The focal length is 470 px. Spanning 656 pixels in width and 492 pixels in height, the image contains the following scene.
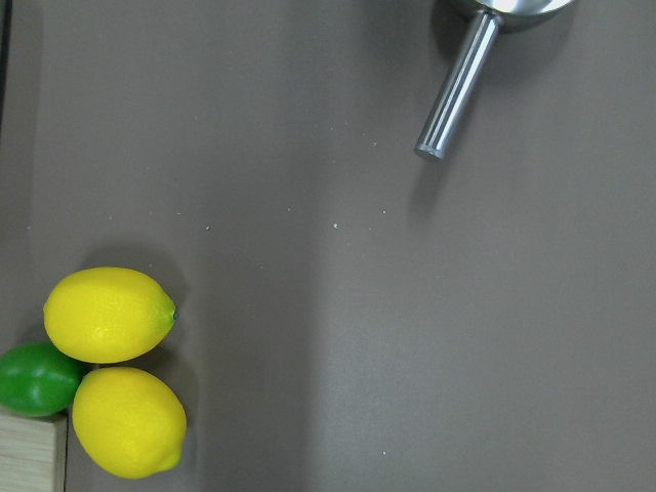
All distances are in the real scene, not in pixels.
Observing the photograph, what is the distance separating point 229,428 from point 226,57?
0.283 m

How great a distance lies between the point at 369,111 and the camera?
343 mm

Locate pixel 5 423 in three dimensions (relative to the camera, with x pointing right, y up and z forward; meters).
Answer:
(-0.255, -0.141, 0.372)

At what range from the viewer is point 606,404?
13.44 inches

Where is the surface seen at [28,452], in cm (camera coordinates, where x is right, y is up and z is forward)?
(-23.7, -16.4, 37.1)

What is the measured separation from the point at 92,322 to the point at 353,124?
22.5 centimetres

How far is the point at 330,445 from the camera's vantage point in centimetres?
36.3

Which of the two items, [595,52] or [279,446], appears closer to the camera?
[595,52]

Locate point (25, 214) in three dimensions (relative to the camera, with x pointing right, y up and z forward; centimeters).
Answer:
(-24.1, 2.4, 37.5)

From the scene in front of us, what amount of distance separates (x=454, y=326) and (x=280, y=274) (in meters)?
0.135

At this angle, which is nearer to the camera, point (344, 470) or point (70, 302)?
point (70, 302)

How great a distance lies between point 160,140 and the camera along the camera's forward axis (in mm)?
360

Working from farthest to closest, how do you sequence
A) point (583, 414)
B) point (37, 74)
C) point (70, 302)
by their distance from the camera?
point (37, 74)
point (583, 414)
point (70, 302)

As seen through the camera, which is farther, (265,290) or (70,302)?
(265,290)

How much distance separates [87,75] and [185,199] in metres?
0.121

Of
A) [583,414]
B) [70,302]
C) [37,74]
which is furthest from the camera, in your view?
[37,74]

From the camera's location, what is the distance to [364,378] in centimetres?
35.7

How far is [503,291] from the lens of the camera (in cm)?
34.3

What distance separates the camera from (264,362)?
0.364m

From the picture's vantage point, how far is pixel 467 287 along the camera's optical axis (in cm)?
34.5

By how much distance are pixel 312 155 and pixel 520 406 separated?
240 millimetres

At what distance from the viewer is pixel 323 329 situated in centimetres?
35.8

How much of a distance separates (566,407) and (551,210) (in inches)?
5.66
